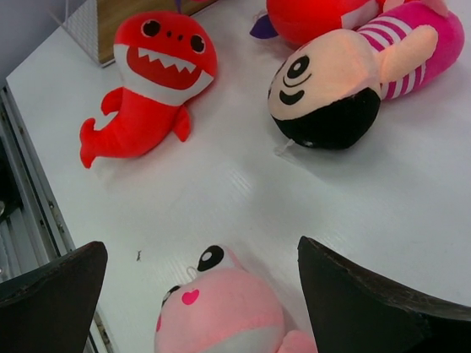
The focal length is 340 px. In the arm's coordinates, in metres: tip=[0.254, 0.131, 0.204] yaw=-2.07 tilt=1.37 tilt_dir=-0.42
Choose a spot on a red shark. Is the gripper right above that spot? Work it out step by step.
Red shark: at (165, 53)
Spot straight below the gripper: (268, 300)
Offset right in the picture ≈ -0.085 m
Offset up in the picture ≈ 0.276 m
Picture right, in the arm's axes = (cos(yaw), sin(yaw)) = (cos(-2.07), sin(-2.07)) = (-0.479, -0.878)
Picture up, in the arm's axes = (-sin(yaw), cos(yaw)) = (0.878, -0.479)
Move = offset right * picture right + offset up * picture up = -0.085 * (-0.479, -0.878) + 0.276 * (0.878, -0.479) = (0.283, -0.058) m
Target = tip + move = (0.254, 0.131) + (0.283, -0.058) = (0.537, 0.073) m
Length of the move = sqrt(0.283^2 + (-0.058)^2) = 0.289 m
Lined up (within 0.02 m)? 0.289 >= 0.02, so no
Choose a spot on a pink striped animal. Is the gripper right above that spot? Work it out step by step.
Pink striped animal: at (327, 89)
Spot straight below the gripper: (268, 300)
Offset right in the picture ≈ 0.072 m
Offset up in the picture ≈ 0.148 m
Picture right, in the arm's axes = (cos(yaw), sin(yaw)) = (cos(-2.07), sin(-2.07)) = (-0.479, -0.878)
Picture up, in the arm's axes = (-sin(yaw), cos(yaw)) = (0.878, -0.479)
Move = offset right * picture right + offset up * picture up = 0.072 * (-0.479, -0.878) + 0.148 * (0.878, -0.479) = (0.095, -0.134) m
Target = tip + move = (0.254, 0.131) + (0.095, -0.134) = (0.349, -0.003) m
Length of the move = sqrt(0.095^2 + (-0.134)^2) = 0.164 m
Lined up (within 0.02 m)? 0.164 >= 0.02, so no
